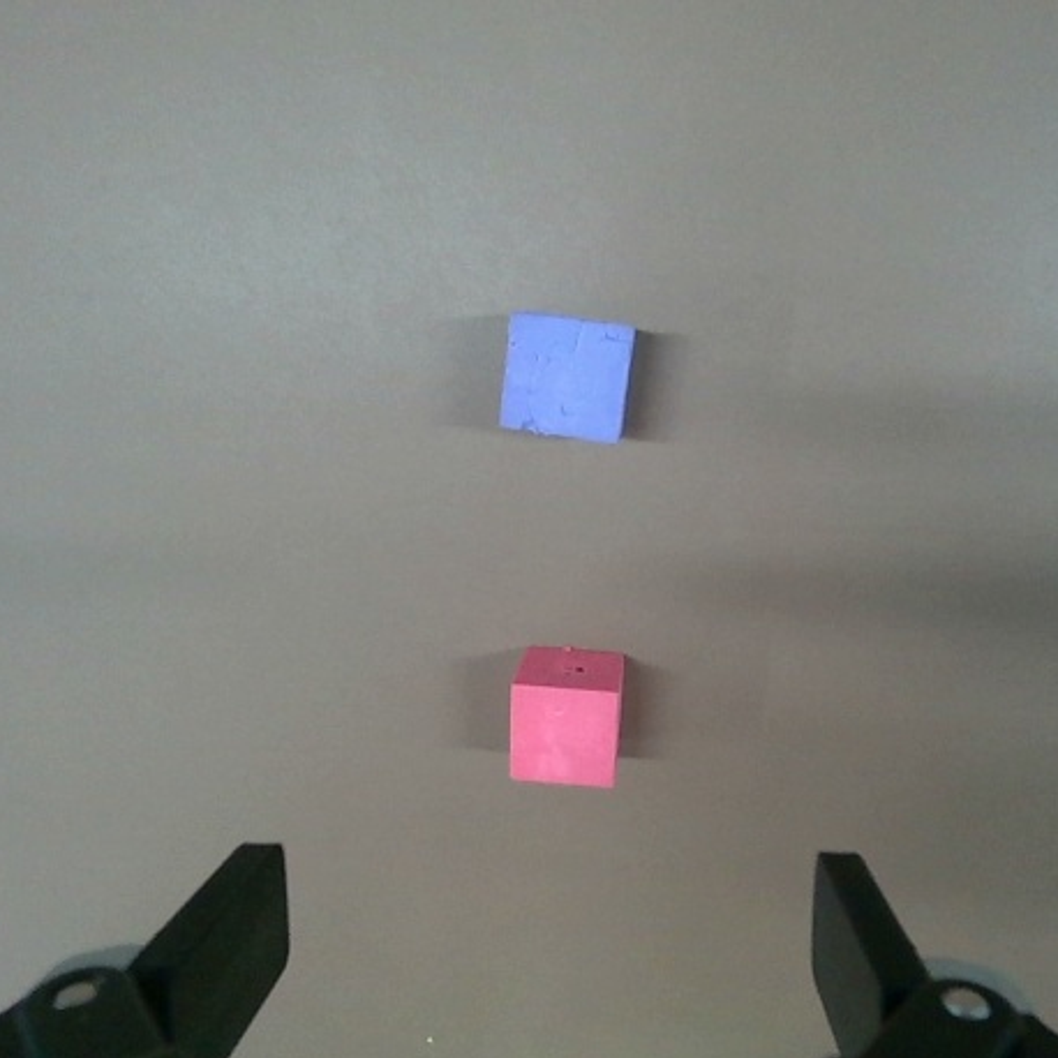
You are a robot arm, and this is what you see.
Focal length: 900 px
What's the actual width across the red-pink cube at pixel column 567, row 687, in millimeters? around 60 mm
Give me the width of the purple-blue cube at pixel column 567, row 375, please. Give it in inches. around 2.4 in
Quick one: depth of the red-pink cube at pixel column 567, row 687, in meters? around 0.497 m
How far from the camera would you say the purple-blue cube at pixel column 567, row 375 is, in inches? around 17.7 in
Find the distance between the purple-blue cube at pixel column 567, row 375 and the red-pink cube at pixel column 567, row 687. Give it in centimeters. around 17.0 cm
